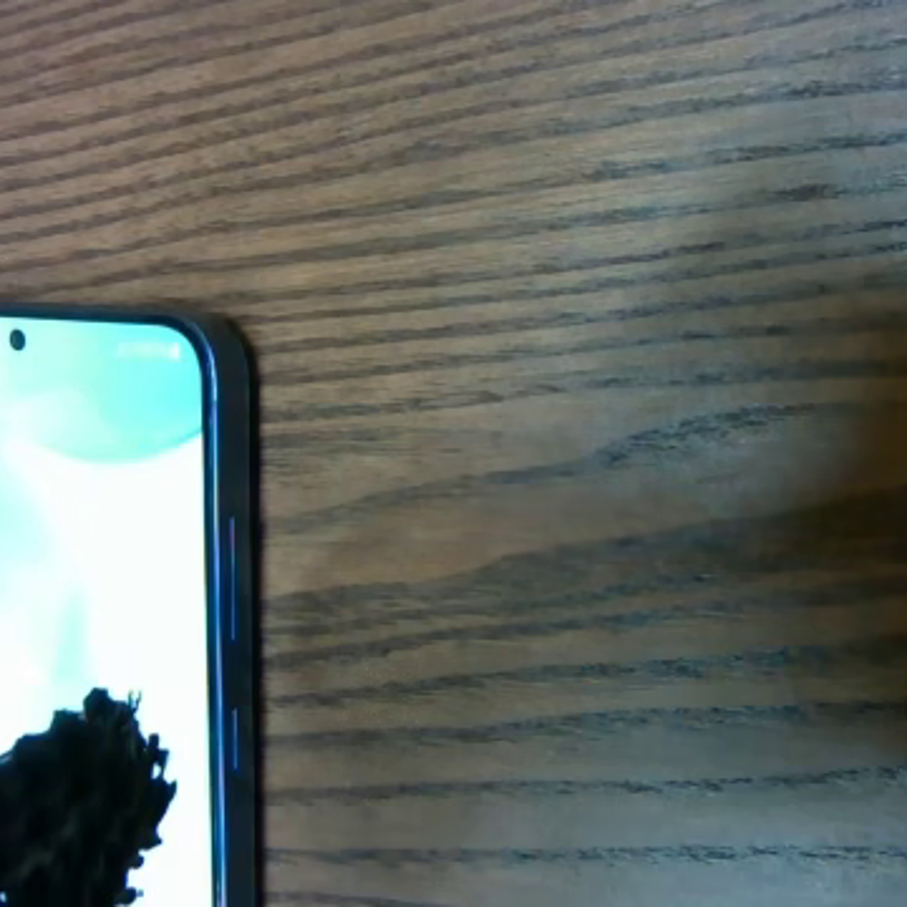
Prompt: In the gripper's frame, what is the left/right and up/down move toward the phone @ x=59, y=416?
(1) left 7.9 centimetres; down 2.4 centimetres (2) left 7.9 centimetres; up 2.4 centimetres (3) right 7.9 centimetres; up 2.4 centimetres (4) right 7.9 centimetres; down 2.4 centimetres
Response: 2

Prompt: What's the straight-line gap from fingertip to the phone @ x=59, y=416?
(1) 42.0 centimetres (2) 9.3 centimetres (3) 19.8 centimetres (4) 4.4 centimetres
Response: 2

